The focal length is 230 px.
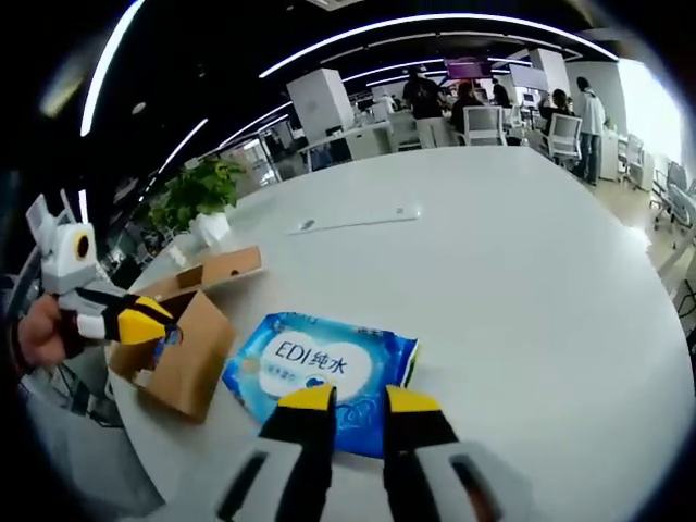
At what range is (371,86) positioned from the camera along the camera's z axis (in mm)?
4622

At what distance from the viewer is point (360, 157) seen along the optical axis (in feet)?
9.485

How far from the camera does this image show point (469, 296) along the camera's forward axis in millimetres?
232

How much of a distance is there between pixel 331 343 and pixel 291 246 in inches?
12.17

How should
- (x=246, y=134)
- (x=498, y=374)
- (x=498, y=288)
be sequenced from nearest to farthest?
(x=498, y=374) → (x=498, y=288) → (x=246, y=134)

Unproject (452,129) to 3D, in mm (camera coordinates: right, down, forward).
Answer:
(1088, -1718, 2055)

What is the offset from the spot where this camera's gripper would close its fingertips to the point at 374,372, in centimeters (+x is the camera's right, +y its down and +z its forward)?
(0.2, 1.6, 3.8)

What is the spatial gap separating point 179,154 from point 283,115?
9.628 ft

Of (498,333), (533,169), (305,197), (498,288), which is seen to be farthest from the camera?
(305,197)

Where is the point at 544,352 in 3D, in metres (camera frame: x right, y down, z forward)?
(0.171, 0.067, 0.151)

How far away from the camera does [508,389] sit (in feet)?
0.474

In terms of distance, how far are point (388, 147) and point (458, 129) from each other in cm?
122.6

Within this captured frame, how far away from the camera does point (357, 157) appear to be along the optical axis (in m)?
2.901

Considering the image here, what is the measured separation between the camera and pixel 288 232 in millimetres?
520

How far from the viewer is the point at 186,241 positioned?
3.347 feet

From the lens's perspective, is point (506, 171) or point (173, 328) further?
point (506, 171)

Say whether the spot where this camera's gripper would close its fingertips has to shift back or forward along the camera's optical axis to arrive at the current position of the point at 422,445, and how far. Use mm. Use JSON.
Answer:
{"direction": "back", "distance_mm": 68}

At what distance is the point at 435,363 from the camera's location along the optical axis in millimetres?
190

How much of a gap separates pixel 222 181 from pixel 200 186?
0.078m

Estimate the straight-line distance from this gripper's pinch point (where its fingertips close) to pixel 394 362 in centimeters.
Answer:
4.1

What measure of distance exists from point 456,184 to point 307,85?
220.01 inches

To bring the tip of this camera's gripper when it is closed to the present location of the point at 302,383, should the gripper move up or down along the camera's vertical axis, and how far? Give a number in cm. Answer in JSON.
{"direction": "down", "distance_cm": 2.9}

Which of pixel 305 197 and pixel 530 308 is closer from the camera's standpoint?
pixel 530 308

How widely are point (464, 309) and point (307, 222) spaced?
0.420m

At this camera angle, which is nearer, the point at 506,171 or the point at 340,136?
the point at 506,171

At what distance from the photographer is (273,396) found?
0.543 ft

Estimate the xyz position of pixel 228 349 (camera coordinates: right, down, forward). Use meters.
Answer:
(-0.185, 0.101, 0.281)
